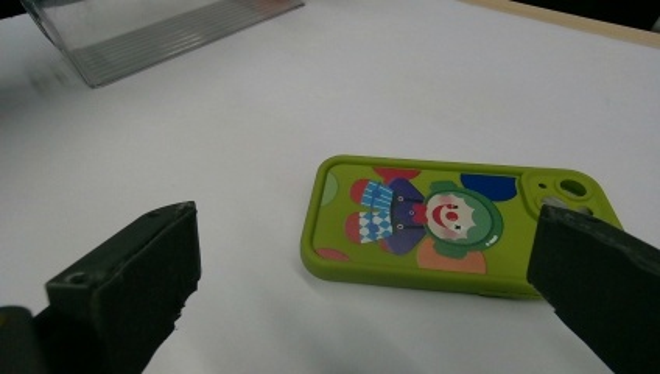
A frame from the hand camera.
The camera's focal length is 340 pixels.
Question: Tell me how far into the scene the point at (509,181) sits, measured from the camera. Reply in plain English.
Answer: The distance between the lens and the point at (509,181) is 18.2 cm.

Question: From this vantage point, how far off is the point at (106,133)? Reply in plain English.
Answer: From where the picture was taken, the point at (106,133) is about 25.3 cm away.

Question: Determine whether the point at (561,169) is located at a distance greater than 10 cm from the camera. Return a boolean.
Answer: true

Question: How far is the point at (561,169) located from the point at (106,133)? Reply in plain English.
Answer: The actual distance between the point at (561,169) and the point at (106,133) is close to 30.4 cm.

